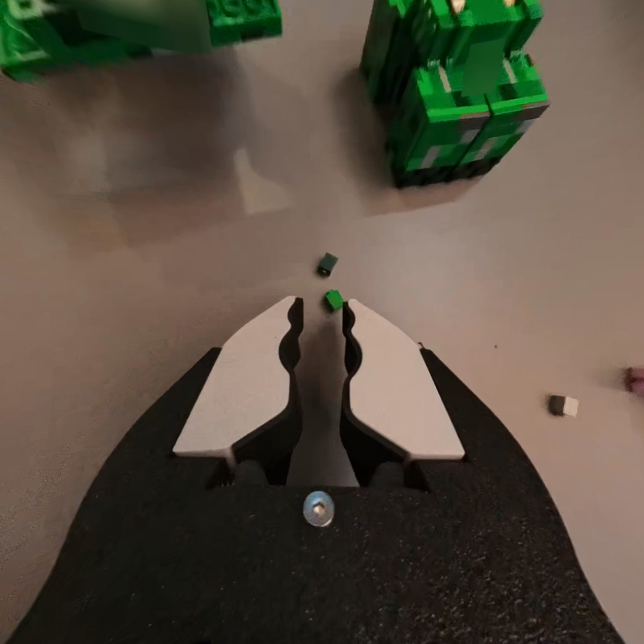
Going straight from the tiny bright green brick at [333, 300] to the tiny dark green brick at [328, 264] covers 0.02 m.
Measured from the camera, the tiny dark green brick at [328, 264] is 0.16 m away.
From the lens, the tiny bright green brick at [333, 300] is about 0.15 m away.
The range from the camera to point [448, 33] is 0.12 m.
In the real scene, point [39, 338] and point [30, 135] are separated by 0.13 m, point to point.
